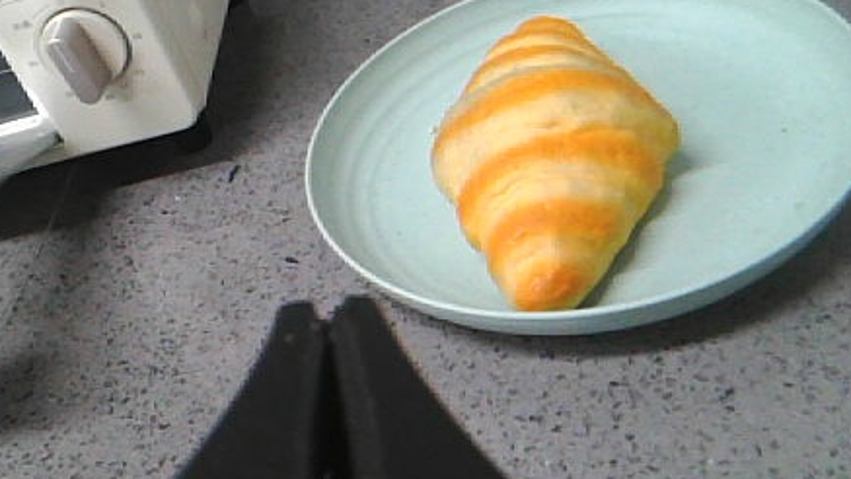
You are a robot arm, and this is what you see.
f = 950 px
**How far ahead of your fingertips is the knob seen at column 84, row 45, counting only the way the gripper faces?**
28.2 centimetres

**Give me the fingertip distance to the pale green plate seen at column 768, row 82.**
29.1 centimetres

**Which way is the bread seen at column 552, row 147 from the gripper, left or right?**
Right

**If we only count the gripper's forward direction, how far is the bread seen at column 552, row 147 from the fingertips?**
18.4 centimetres

**State the lateral offset of the knob seen at column 84, row 45 with respect to the gripper tips.**
Left: 10.1 centimetres

